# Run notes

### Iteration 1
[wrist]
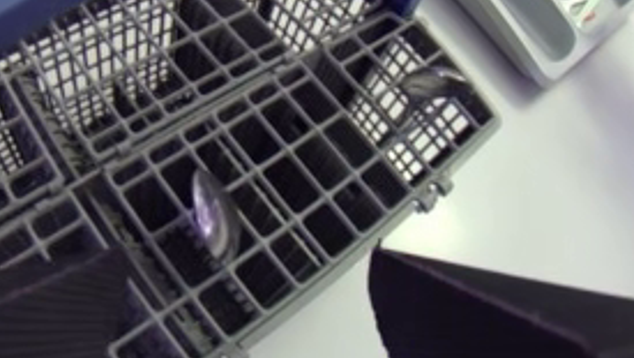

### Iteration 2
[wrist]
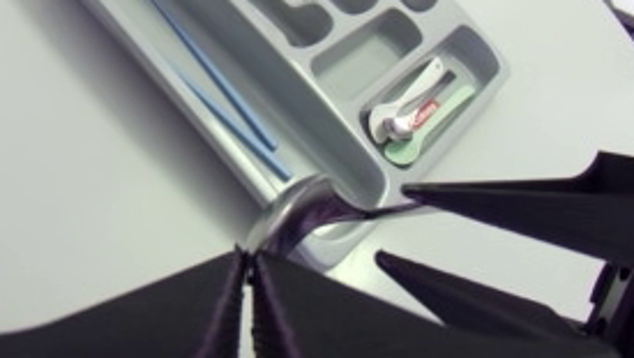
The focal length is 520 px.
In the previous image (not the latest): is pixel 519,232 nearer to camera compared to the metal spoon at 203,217 Nope
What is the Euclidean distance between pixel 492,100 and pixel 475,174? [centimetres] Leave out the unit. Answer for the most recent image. 9.2
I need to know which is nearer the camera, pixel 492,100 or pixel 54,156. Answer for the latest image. pixel 54,156
